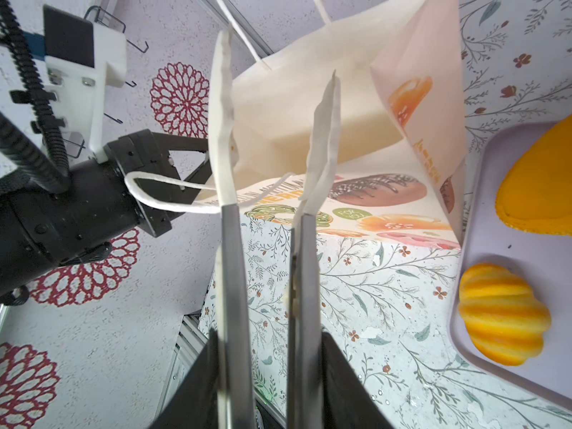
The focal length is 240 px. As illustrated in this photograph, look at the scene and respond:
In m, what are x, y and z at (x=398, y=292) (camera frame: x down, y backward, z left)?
(0.102, -0.350, -0.157)

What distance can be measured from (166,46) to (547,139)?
647 mm

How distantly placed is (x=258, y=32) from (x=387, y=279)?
658mm

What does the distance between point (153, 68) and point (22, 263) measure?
503mm

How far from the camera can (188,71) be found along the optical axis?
0.553 metres

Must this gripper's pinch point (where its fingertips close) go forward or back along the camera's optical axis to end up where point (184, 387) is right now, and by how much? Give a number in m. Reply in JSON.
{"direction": "back", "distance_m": 0.029}

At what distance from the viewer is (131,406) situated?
0.579 meters

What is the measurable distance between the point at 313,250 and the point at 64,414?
0.713 meters

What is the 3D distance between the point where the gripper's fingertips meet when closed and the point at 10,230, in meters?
0.162

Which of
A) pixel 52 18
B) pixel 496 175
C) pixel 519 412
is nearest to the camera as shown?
pixel 52 18

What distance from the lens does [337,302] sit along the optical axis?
15.76 inches

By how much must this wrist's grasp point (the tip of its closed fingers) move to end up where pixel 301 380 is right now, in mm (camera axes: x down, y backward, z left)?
(1, 18, -11)

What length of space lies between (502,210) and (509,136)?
0.108m

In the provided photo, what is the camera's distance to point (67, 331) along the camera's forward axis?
1.505 feet

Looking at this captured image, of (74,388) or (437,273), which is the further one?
(74,388)

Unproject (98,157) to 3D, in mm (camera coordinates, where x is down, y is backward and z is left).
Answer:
(-37, -158, 131)

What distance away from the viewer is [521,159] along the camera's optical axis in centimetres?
26.5

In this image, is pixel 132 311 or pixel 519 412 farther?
pixel 132 311

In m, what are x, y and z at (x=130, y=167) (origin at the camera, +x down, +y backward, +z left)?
(-0.029, -0.150, 0.102)

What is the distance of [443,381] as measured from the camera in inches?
11.88

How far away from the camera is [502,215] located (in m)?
0.265

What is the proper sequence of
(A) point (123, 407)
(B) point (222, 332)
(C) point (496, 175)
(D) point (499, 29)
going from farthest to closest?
(A) point (123, 407)
(D) point (499, 29)
(C) point (496, 175)
(B) point (222, 332)

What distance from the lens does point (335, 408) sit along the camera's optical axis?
0.231 feet

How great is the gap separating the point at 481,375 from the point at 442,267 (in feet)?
0.369

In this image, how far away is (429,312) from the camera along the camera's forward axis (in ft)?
1.064

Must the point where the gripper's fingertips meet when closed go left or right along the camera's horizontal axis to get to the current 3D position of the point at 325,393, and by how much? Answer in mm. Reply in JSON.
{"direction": "right", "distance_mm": 19}
